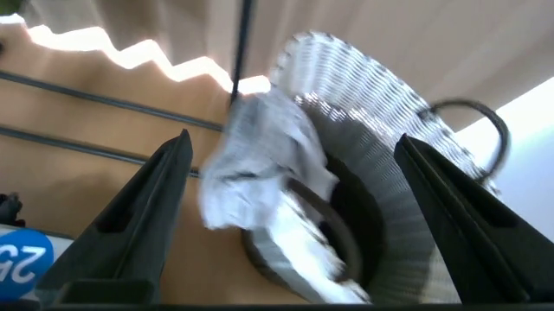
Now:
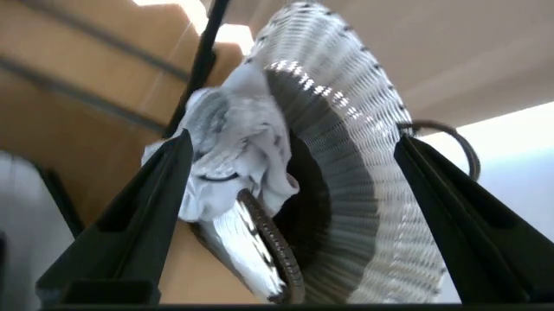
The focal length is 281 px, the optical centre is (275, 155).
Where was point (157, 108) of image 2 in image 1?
[203, 160]
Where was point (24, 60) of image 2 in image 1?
[99, 143]
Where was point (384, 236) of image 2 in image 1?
hidden
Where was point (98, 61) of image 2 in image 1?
[151, 132]
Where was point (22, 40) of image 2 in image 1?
[97, 128]
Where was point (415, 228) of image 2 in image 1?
hidden
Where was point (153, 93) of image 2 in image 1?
[198, 148]
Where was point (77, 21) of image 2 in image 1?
[133, 105]
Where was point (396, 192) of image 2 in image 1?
hidden
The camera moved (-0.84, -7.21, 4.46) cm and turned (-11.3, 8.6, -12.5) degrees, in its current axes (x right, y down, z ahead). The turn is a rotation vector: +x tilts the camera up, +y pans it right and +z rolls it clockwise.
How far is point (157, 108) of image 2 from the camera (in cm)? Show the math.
Same point in image 1: (203, 160)
Lens distortion: small
Without the rotation = (203, 160) rotated by (11.3, -8.6, 12.5) degrees = (161, 81)
Parallax in y = 81 − 108 = -27 px
Pixels from centre = 81 − 155 = -74 px
Depth = (focal length × move down − pixels from centre × move ahead) ÷ parallax = (281 × (-7.21) − (-74) × 4.46) ÷ (-27) = (-2026.01 − (-330.04)) ÷ (-27) = -1695.97 ÷ (-27) = 62.8 cm
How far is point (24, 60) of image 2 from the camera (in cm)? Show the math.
Same point in image 1: (99, 143)
Lens distortion: too large to triangulate
Estimated depth ≈ 52.9 cm
